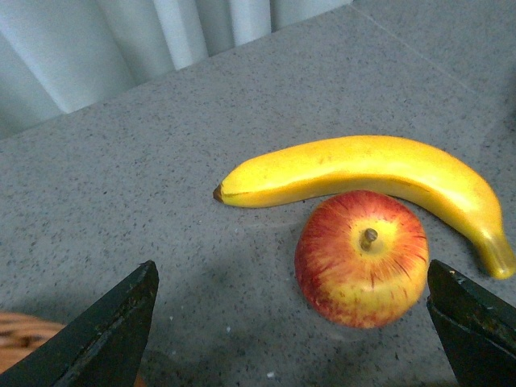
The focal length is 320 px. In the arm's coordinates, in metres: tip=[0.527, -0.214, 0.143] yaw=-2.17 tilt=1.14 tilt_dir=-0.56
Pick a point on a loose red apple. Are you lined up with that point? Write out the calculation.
Loose red apple: at (360, 257)
Going straight down, the gripper lands at: (285, 340)
Error right in the image ≈ 0.036 m
Error up in the image ≈ 0.025 m
Image right, in the arm's axes = (cos(yaw), sin(yaw)) = (cos(-2.17), sin(-2.17)) = (-0.564, -0.826)
Image up, in the arm's axes = (-sin(yaw), cos(yaw)) = (0.826, -0.564)
Move = error right × image right + error up × image up = 0.036 × (-0.564, -0.826) + 0.025 × (0.826, -0.564) = (0.000, -0.044) m
Goal = tip + move = (0.527, -0.214) + (0.000, -0.044) = (0.527, -0.258) m
Distance to move = √(0.000² + (-0.044)²) = 0.044 m
Lined up (within 0.02 m)? 0.044 ≥ 0.02, so no
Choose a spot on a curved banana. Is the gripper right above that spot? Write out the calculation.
Curved banana: at (363, 172)
Going straight down, the gripper lands at: (285, 340)
Error right in the image ≈ 0.056 m
Error up in the image ≈ 0.097 m
Image right, in the arm's axes = (cos(yaw), sin(yaw)) = (cos(-2.17), sin(-2.17)) = (-0.564, -0.826)
Image up, in the arm's axes = (-sin(yaw), cos(yaw)) = (0.826, -0.564)
Move = error right × image right + error up × image up = 0.056 × (-0.564, -0.826) + 0.097 × (0.826, -0.564) = (0.049, -0.101) m
Goal = tip + move = (0.527, -0.214) + (0.049, -0.101) = (0.576, -0.315) m
Distance to move = √(0.049² + (-0.101)²) = 0.112 m
Lined up (within 0.02 m)? 0.112 ≥ 0.02, so no
